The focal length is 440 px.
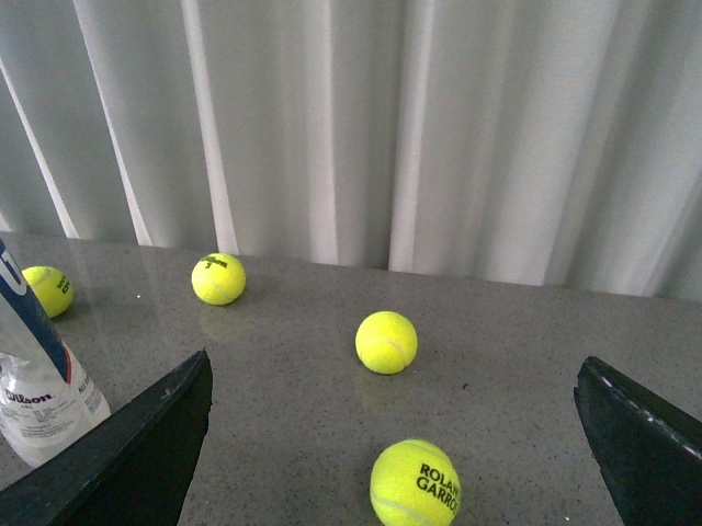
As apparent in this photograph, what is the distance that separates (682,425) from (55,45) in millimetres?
762

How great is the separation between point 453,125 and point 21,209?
73.4 centimetres

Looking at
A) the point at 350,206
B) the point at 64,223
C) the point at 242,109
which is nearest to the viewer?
the point at 242,109

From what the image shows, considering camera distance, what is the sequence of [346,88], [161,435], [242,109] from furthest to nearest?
1. [242,109]
2. [346,88]
3. [161,435]

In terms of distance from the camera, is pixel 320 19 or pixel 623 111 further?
pixel 623 111

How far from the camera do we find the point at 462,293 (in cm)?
63.6

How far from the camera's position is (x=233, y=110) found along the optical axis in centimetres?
58.4

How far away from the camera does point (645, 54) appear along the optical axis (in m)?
0.507

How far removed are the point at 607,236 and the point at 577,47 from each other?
27.4cm

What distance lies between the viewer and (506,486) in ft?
1.225

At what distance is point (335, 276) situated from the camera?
66.6 centimetres

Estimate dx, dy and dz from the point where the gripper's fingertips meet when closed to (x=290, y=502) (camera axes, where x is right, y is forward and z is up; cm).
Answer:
(-5.8, 25.5, -16.9)

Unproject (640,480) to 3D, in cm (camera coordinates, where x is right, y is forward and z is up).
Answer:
(5.3, 8.0, -3.9)

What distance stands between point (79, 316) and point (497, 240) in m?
0.586

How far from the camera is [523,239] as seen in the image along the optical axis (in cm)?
62.8

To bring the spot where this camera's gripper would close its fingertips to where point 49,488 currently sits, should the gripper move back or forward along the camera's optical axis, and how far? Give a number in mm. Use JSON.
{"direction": "back", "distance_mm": 40}

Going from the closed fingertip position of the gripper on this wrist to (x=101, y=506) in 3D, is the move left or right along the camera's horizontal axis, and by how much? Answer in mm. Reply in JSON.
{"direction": "left", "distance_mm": 44}

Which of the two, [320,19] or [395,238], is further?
[395,238]

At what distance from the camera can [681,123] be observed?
516 millimetres

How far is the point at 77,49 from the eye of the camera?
58.2cm

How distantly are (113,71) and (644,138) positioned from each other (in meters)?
0.693

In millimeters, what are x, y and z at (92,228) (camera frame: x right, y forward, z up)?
(-444, 743, 68)

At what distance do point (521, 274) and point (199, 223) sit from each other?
1.722 ft

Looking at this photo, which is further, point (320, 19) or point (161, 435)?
point (320, 19)

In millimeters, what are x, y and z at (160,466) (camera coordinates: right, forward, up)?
(-34, 78, -36)

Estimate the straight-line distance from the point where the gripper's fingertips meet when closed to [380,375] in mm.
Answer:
397

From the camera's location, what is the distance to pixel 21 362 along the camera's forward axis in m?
0.296
